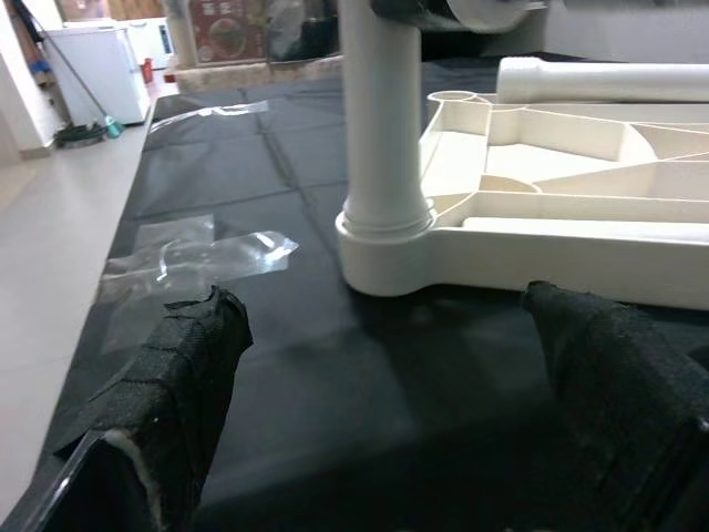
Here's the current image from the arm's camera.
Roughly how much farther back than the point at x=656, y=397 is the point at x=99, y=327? 6.9 inches
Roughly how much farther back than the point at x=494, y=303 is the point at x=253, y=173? 7.5 inches
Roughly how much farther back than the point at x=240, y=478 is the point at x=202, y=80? 37.8 inches
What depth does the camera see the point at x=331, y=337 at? 8.8 inches
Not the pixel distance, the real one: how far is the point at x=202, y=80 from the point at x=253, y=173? 33.2 inches
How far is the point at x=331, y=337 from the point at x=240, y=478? 3.1 inches
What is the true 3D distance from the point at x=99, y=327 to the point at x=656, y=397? 9.8 inches
